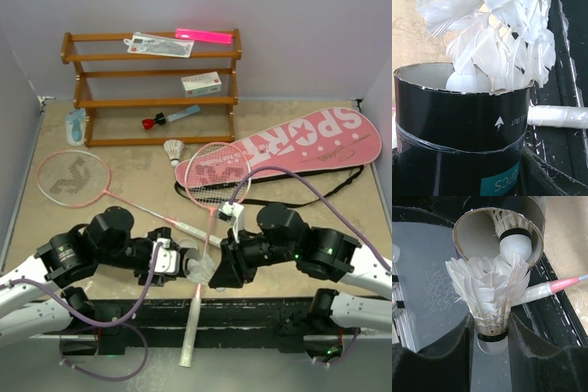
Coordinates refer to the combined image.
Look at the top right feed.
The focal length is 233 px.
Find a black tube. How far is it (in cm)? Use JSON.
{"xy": [461, 137], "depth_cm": 9.1}
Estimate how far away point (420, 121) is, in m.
0.093
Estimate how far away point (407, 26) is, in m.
0.386
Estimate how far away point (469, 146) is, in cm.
9.3
